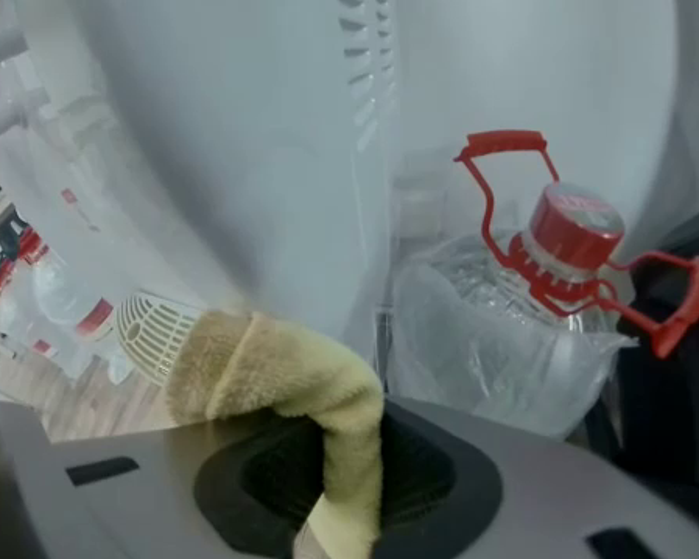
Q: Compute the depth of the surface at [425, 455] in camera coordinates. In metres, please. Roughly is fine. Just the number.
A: 0.06
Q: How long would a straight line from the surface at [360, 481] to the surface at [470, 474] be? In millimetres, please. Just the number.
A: 55
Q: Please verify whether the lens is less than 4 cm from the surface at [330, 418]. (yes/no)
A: no
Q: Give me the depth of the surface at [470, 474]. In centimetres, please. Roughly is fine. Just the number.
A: 5
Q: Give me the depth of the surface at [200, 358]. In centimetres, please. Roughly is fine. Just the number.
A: 8
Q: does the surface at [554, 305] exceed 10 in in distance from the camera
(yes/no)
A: no
